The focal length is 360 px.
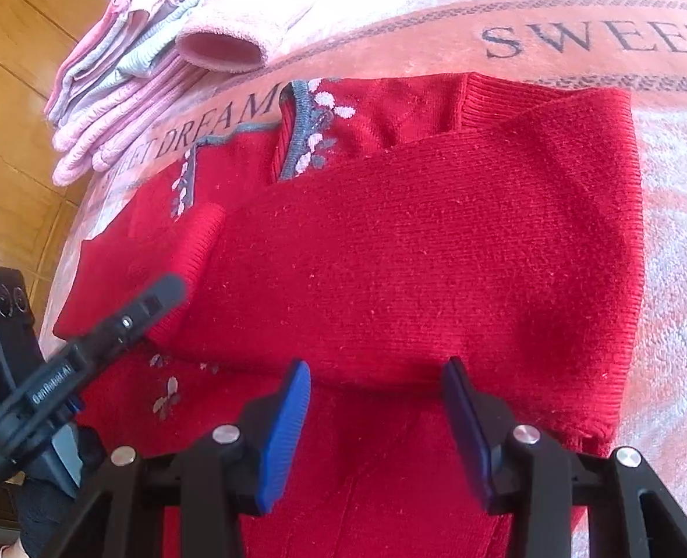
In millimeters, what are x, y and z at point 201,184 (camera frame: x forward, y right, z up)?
(284, -123, 81)

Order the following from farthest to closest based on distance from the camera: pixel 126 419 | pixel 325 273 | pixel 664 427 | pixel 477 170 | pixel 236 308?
pixel 126 419 → pixel 236 308 → pixel 325 273 → pixel 477 170 → pixel 664 427

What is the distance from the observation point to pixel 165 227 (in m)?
0.293

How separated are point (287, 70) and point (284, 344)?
0.260 metres

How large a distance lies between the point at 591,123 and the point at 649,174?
1.49 inches

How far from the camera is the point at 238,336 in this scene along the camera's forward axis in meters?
0.178

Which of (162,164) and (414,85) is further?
(162,164)

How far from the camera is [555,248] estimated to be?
11.4cm

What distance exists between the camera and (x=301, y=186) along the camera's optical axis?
7.61 inches

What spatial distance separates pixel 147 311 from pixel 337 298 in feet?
0.346

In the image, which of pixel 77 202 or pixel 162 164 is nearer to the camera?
pixel 162 164

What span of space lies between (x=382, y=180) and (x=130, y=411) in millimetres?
243

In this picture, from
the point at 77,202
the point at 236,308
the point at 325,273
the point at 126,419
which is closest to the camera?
the point at 325,273

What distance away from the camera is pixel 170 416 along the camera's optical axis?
0.643 feet

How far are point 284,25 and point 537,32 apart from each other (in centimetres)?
25.8

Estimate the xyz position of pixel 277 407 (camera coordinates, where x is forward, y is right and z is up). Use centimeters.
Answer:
(9.5, -1.9, -3.6)

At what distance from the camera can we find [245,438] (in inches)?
3.17

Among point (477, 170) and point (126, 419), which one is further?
point (126, 419)

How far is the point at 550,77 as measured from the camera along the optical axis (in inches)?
5.97

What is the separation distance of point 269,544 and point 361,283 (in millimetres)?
137

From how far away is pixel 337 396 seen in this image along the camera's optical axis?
14.7 centimetres

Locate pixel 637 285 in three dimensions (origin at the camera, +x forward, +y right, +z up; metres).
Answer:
(0.093, 0.101, -0.002)

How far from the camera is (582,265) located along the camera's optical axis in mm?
106
